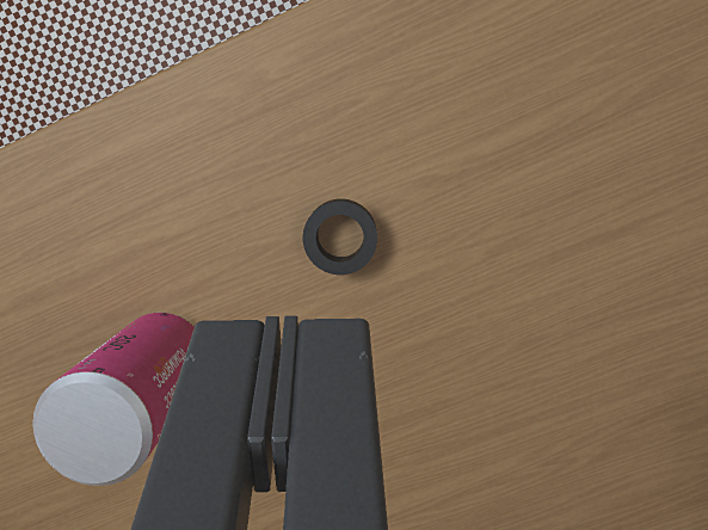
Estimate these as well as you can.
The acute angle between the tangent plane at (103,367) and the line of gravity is 0 deg.
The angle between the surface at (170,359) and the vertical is 0 deg.
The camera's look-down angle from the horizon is 78 deg.
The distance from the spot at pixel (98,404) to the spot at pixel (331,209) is 181 millimeters.
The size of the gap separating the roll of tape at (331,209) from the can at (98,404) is 100 millimeters.
